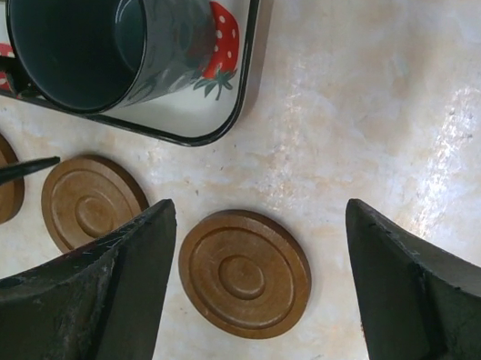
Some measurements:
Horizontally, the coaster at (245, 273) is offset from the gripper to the left.
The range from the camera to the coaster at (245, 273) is 12.3 inches.
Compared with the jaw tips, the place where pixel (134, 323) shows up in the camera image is lower.
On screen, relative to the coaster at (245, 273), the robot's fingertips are higher.
